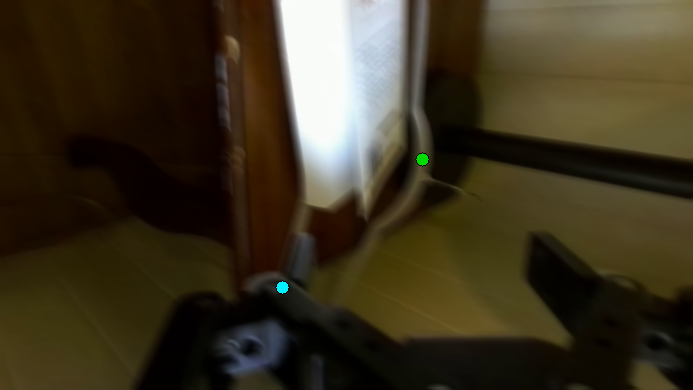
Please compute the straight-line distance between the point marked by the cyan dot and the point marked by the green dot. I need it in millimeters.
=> approximately 319 mm
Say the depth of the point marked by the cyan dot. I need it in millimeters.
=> approximately 114 mm
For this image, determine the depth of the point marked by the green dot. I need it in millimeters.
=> approximately 412 mm
